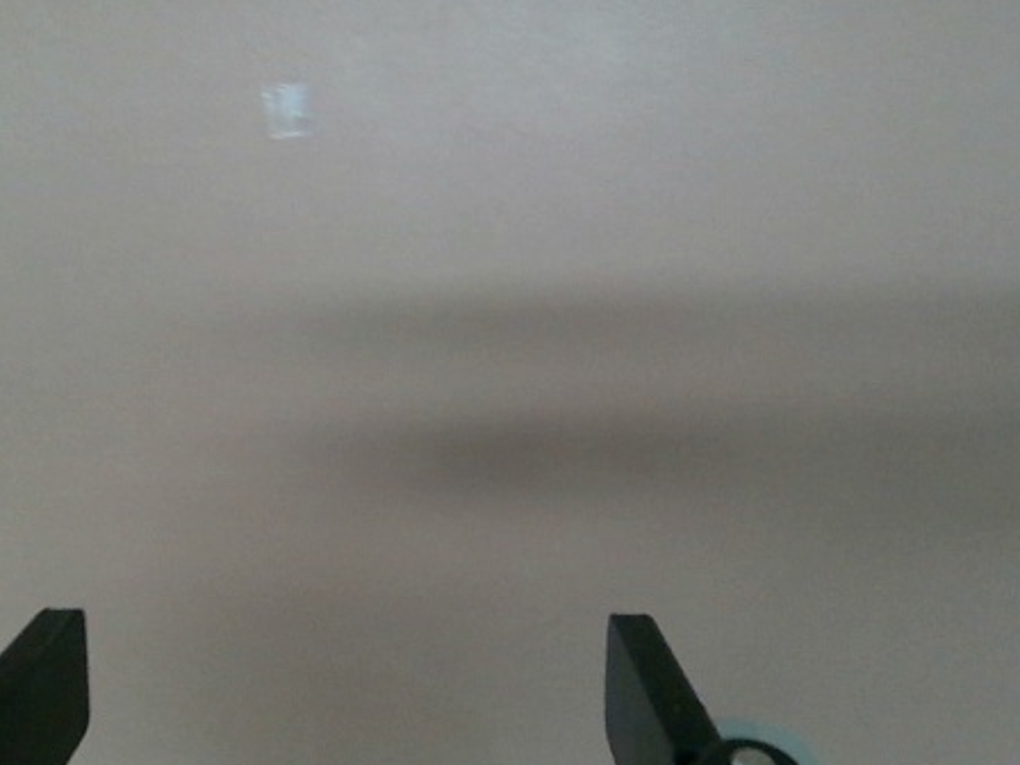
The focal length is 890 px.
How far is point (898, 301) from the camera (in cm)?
47.4
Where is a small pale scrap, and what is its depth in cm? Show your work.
Pixel: (285, 99)
Endpoints: (283, 82), (292, 138)
Size in pixels = √((292 − 283)² + (138 − 82)²) = 57 px
Physical size ≈ 3.2 cm
Depth = focal length × physical size / size in pixels = 890 × 3.2 / 57 = 50.0 cm
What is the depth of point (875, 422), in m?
0.48
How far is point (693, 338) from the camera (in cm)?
49.0
